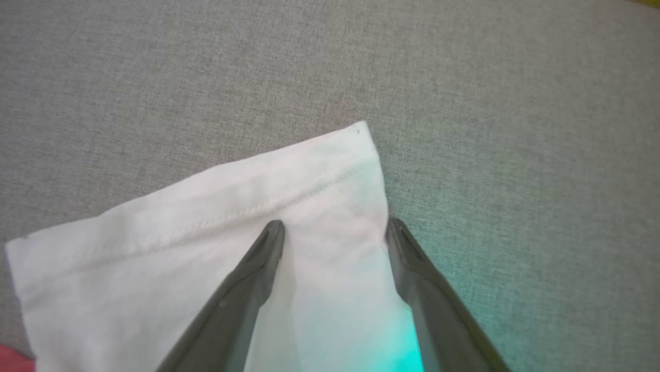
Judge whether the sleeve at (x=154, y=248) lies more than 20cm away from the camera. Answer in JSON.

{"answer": false}

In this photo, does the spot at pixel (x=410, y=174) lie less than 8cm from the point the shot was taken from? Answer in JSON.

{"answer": false}

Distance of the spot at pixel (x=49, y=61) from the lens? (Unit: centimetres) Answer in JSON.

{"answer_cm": 11.5}

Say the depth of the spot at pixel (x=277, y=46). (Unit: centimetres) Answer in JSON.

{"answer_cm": 11.6}

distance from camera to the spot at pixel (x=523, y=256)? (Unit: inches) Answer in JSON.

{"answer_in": 4.1}

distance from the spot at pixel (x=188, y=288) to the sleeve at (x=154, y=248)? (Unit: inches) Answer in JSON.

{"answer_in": 0.8}

